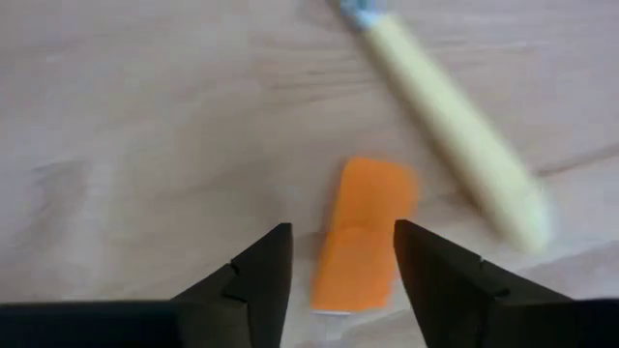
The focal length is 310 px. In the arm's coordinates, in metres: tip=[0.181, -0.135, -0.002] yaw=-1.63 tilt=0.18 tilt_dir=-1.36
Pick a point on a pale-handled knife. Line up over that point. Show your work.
Pale-handled knife: pixel (455, 126)
Where the gripper would land: (336, 223)
Offset right in the picture ≈ 0.041 m
Offset up in the picture ≈ 0.035 m
Picture right, in the arm's axes = (cos(yaw), sin(yaw)) = (cos(-1.63), sin(-1.63)) = (-0.059, -0.998)
Picture up, in the arm's axes = (-sin(yaw), cos(yaw)) = (0.998, -0.059)
Move = offset right × picture right + offset up × picture up = 0.041 × (-0.059, -0.998) + 0.035 × (0.998, -0.059) = (0.033, -0.043) m
Target = tip + move = (0.181, -0.135) + (0.033, -0.043) = (0.214, -0.178) m
Distance to move = √(0.033² + (-0.043)²) = 0.054 m
Already lined up (within 0.02 m)? 0.054 ≥ 0.02, so no
